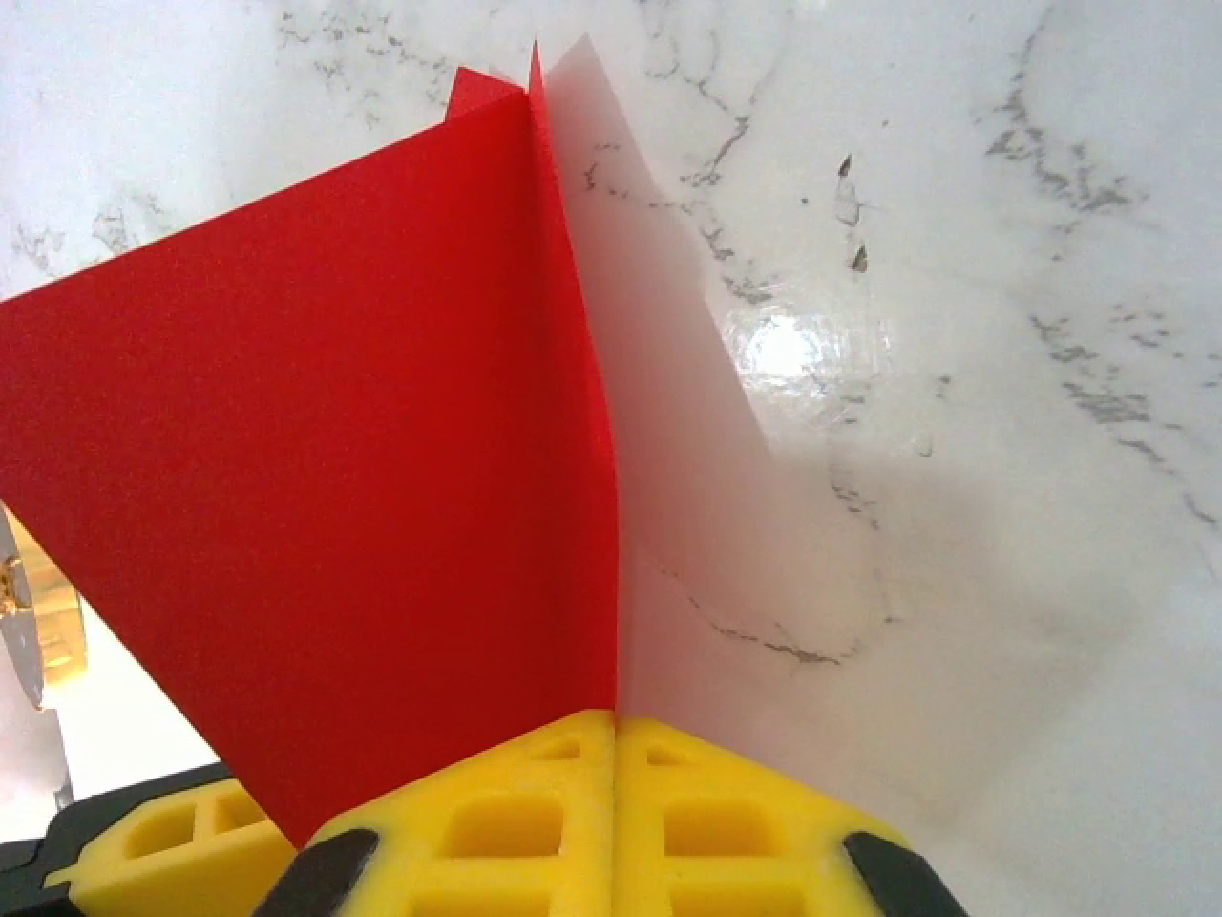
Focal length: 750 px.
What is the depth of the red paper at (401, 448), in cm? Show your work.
True size ~ 6.9 cm
Endpoints: (81, 589), (592, 365)
Size in pixels = sqrt((592 - 81)**2 + (589 - 365)**2) = 558 px
Depth = focal length * true size / size in pixels = 750 * 6.9 / 558 = 9.3 cm
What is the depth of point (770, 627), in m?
0.10
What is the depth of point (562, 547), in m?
0.11
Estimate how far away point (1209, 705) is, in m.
0.07
